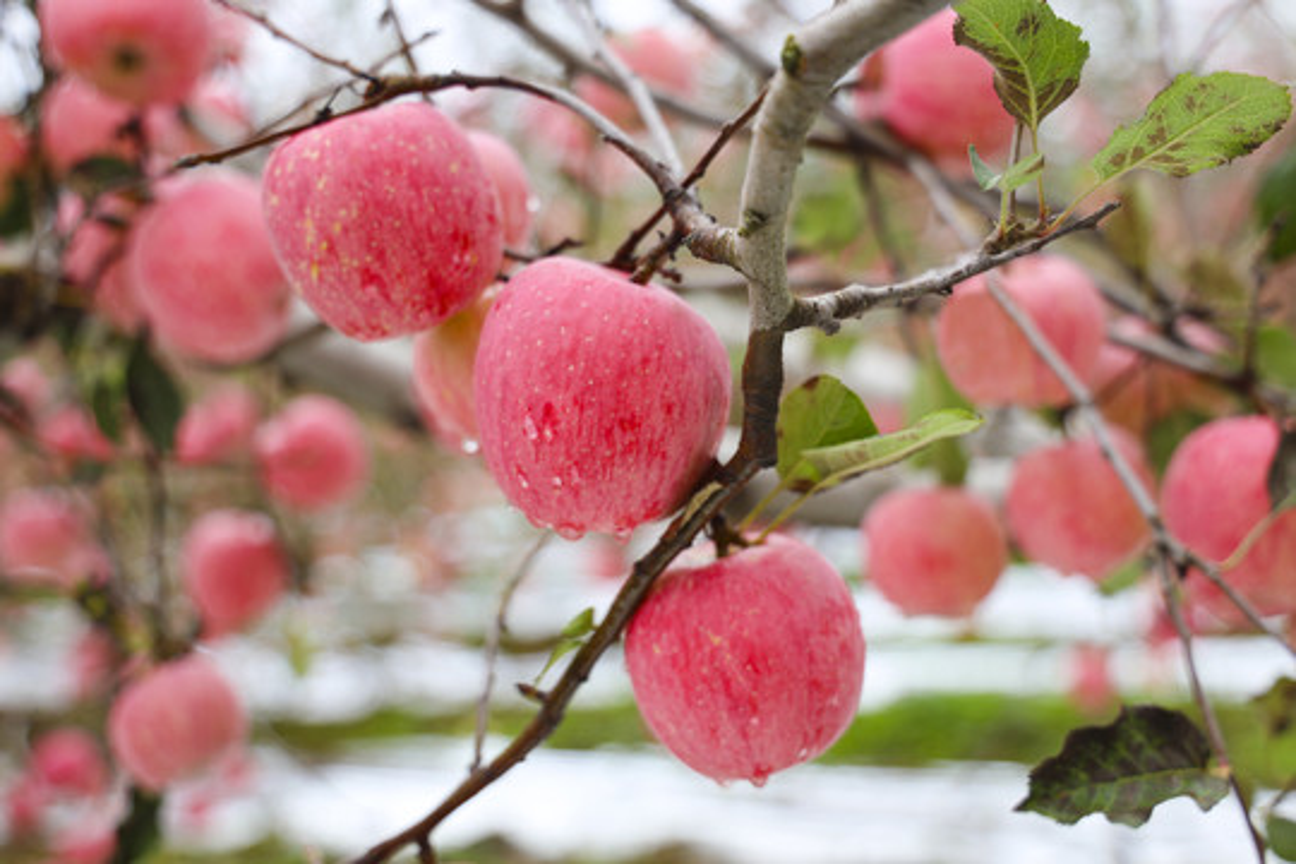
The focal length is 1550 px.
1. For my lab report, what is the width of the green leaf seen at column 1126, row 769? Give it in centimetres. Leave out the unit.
3.5
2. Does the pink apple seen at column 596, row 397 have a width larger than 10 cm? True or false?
false
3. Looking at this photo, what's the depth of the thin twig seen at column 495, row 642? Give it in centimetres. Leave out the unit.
58.2
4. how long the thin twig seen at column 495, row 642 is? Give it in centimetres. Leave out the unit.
9.2
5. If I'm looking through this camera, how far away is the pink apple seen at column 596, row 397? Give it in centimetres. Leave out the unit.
44.1
